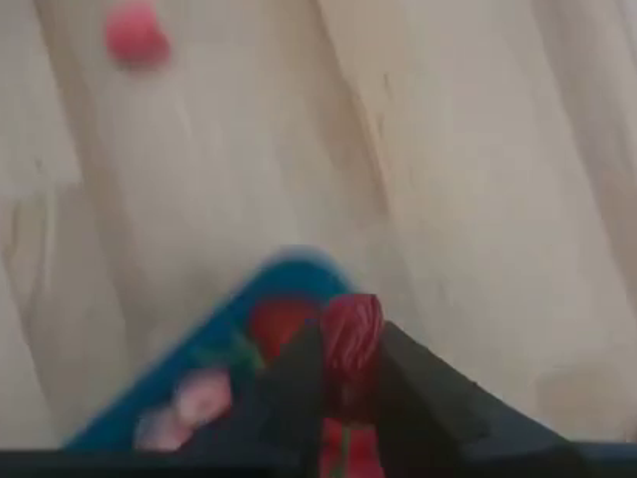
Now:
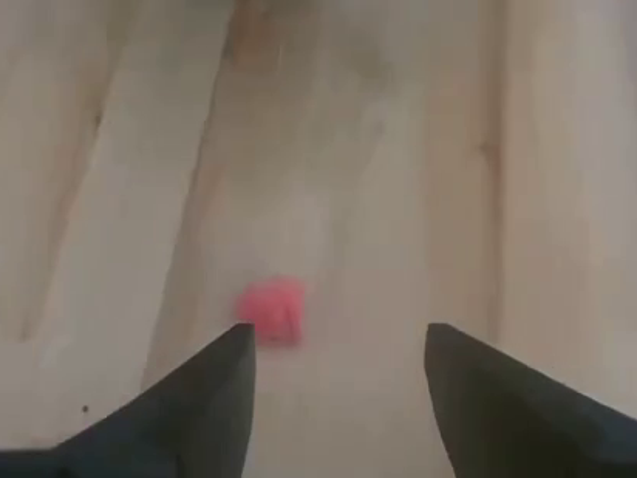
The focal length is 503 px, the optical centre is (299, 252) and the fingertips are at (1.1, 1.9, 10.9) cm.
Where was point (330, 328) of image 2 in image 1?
[190, 35]
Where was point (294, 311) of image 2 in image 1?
[154, 23]
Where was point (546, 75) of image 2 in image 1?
out of view
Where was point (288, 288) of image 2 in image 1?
[142, 7]
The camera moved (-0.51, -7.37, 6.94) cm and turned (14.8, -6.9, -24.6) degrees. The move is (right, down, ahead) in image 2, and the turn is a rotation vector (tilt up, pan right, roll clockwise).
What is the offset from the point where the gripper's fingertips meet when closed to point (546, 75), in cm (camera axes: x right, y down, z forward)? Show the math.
In image 1: out of view, so can't triangulate
Depth by eye ≈ 25.1 cm
Right of the camera ≈ 12.4 cm
Down from the camera ≈ -9.0 cm
From the fingertips = (right, down, depth) - fingertips = (12.4, -9.0, 25.1) - (1.1, 1.9, 10.9) = (11.3, -10.9, 14.2) cm
Between the fingers? no
